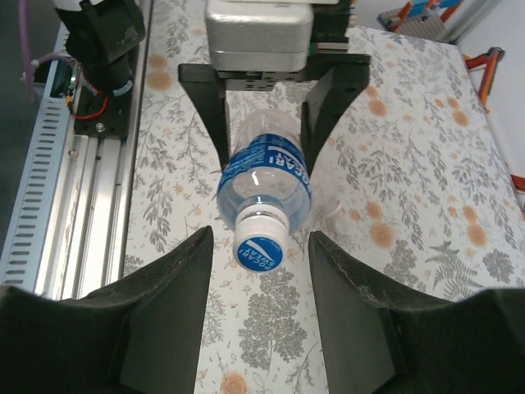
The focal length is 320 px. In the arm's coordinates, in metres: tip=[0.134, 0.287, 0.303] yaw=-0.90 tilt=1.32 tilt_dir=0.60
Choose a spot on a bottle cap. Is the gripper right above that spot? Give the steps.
Bottle cap: at (258, 243)
Going straight down, the gripper lands at: (250, 248)
Error right in the image ≈ 0.004 m
Error up in the image ≈ 0.002 m
Image right, in the arm's axes = (cos(yaw), sin(yaw)) = (cos(-0.90), sin(-0.90)) = (0.622, -0.783)
Image up, in the arm's axes = (-sin(yaw), cos(yaw)) = (0.783, 0.622)
Move = error right × image right + error up × image up = 0.004 × (0.622, -0.783) + 0.002 × (0.783, 0.622) = (0.004, -0.002) m
Goal = tip + move = (0.134, 0.287) + (0.004, -0.002) = (0.138, 0.285) m
Length of the move = √(0.004² + (-0.002)²) = 0.004 m
Lined up (within 0.02 m)? 0.004 < 0.02, so yes
